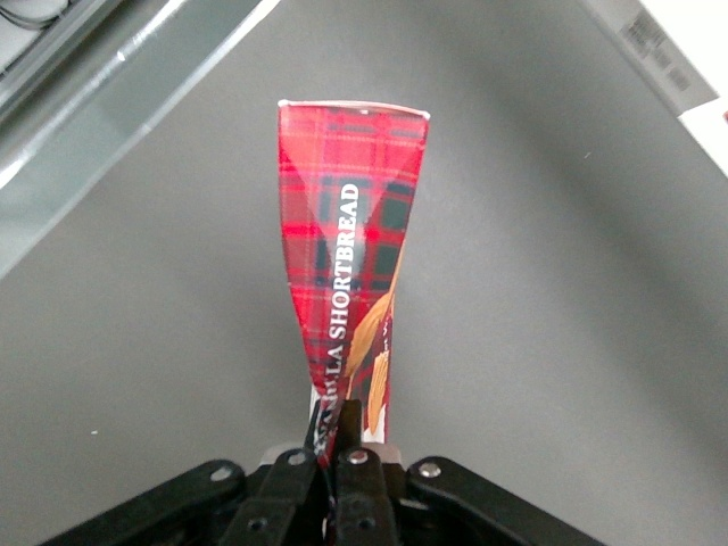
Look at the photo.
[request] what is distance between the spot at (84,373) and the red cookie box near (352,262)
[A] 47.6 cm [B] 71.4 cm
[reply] A
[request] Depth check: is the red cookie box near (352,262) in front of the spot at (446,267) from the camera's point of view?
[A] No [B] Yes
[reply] B
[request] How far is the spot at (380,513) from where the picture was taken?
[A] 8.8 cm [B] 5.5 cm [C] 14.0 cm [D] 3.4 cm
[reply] A
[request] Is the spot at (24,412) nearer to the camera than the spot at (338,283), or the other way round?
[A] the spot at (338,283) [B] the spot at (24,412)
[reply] A
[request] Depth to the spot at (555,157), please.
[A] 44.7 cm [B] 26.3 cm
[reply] A
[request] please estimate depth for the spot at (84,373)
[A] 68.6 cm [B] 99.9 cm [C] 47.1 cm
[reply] C
